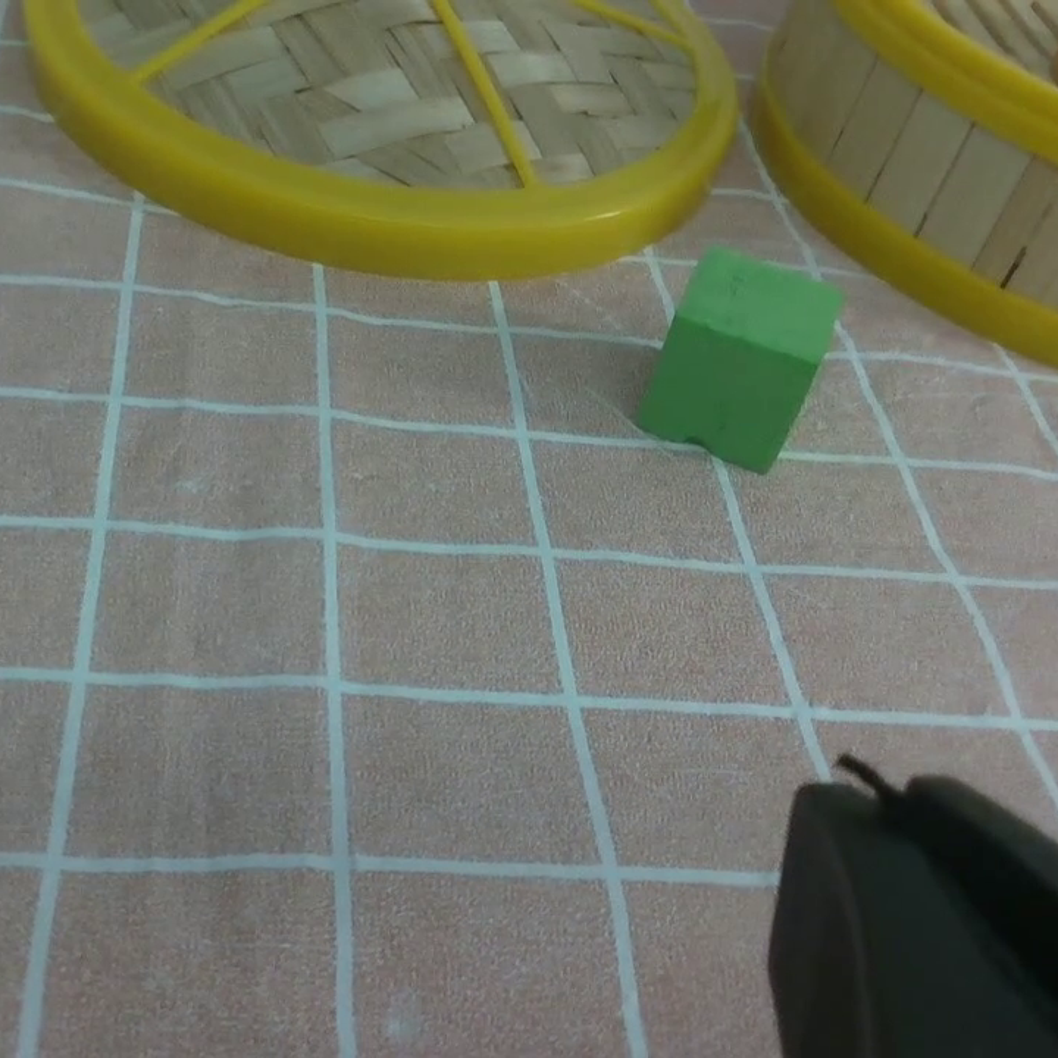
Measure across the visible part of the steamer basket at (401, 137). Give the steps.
Physical size ≈ 19.5 cm
Edge pixels: (72, 139), (729, 139)
Apparent size = 729 - 72 = 657 px
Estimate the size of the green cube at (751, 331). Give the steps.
Physical size ≈ 4.7 cm
Edge pixels: (705, 448), (778, 266)
Apparent size = sqrt((778 - 705)^2 + (448 - 266)^2) = 196 px
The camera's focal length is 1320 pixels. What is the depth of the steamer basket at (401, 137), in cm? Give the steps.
Distance = focal length * physical size / apparent size = 1320 * 19.5 / 657 = 39.2 cm
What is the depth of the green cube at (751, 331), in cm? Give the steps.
Distance = focal length * physical size / apparent size = 1320 * 4.7 / 196 = 31.7 cm
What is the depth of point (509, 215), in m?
0.353
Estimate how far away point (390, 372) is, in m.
0.326
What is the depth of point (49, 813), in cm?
22.8
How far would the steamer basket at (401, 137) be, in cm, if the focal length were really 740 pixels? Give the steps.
Distance = focal length * physical size / apparent size = 740 * 19.5 / 657 = 22.0 cm
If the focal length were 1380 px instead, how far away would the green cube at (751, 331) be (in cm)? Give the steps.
Distance = focal length * physical size / apparent size = 1380 * 4.7 / 196 = 33.1 cm
